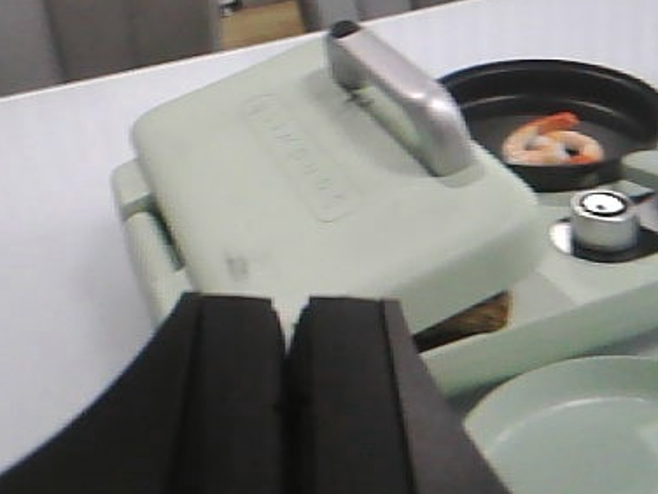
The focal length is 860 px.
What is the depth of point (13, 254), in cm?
62.5
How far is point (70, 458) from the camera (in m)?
0.076
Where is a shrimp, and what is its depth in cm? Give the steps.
Position in the image: (545, 139)
Endpoints: (506, 138), (594, 138)
Size in the image = 594 - 506 = 88 px
True size: about 5.5 cm
Depth = focal length * true size / size in the image = 860 * 5.5 / 88 = 53.8 cm
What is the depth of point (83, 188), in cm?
70.2
